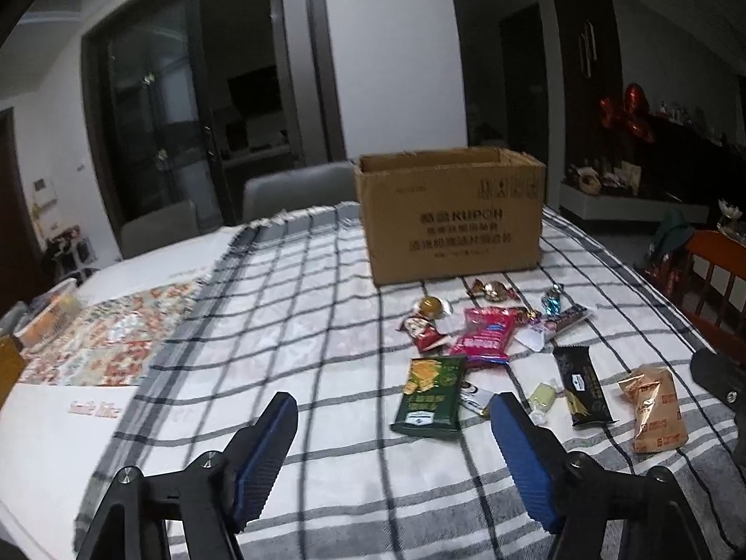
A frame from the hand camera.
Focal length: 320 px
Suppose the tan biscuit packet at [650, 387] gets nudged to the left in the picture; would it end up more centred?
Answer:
yes
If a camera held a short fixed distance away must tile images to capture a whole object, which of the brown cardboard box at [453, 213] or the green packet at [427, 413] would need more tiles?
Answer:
the brown cardboard box
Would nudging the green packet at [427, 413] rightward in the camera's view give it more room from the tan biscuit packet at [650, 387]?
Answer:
no
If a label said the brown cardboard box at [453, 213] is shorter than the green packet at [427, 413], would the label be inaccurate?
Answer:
yes
